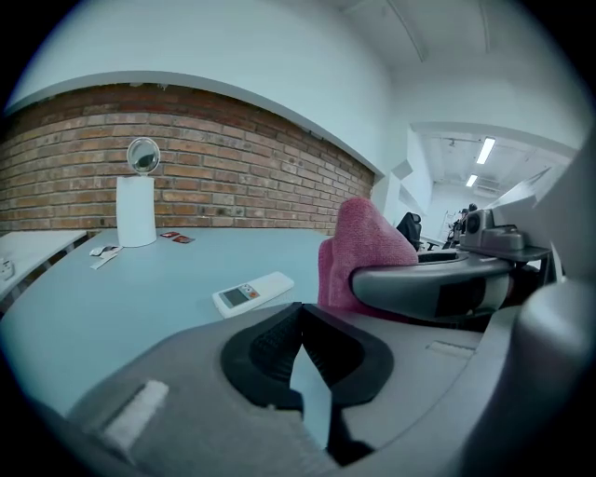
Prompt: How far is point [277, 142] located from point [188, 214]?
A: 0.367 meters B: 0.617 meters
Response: B

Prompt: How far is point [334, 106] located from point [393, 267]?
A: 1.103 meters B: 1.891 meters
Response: A

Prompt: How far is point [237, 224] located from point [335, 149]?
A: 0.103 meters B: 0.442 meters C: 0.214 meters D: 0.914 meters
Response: D

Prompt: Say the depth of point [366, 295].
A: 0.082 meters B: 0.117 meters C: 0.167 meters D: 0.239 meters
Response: A

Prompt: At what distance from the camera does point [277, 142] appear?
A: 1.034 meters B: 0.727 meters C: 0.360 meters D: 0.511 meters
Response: B

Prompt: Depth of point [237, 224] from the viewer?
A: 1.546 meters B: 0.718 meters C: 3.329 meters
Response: B

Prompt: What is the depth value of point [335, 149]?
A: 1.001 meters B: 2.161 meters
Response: A

